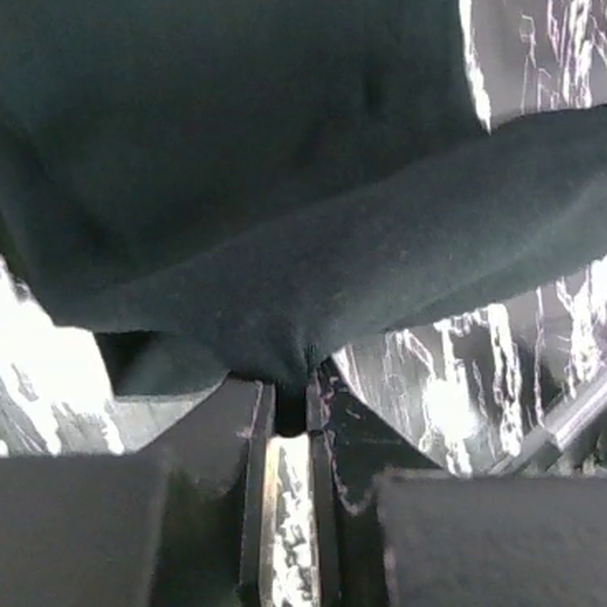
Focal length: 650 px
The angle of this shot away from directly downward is 43°.
